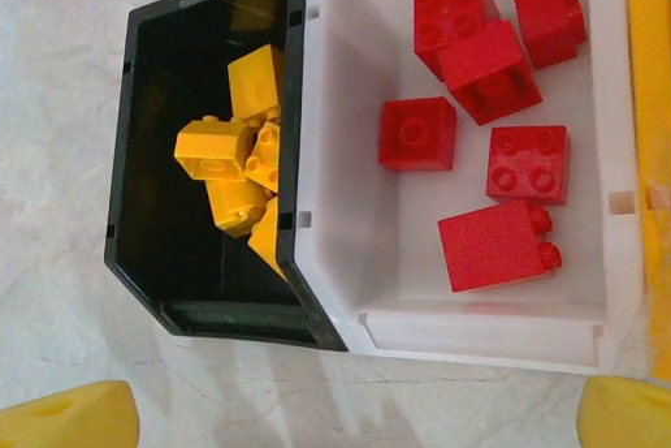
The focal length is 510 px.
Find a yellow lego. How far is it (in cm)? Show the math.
Position in the image: (213, 146)
Edges: (177, 142), (246, 156)
Apparent size = √((246 - 177)² + (156 - 142)²) = 70 px
Real size ≈ 3.5 cm
Depth = focal length · real size / apparent size = 510 · 3.5 / 70 = 25.5 cm
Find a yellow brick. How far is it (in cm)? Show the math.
Position in the image: (263, 162)
Edges: (262, 128), (262, 185)
Apparent size = 185 - 128 = 57 px
Real size ≈ 3.0 cm
Depth = focal length · real size / apparent size = 510 · 3.0 / 57 = 26.8 cm
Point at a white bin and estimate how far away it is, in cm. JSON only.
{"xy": [369, 253], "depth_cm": 23.7}
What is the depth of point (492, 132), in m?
0.229
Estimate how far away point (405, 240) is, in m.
0.264
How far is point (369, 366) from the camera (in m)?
0.267
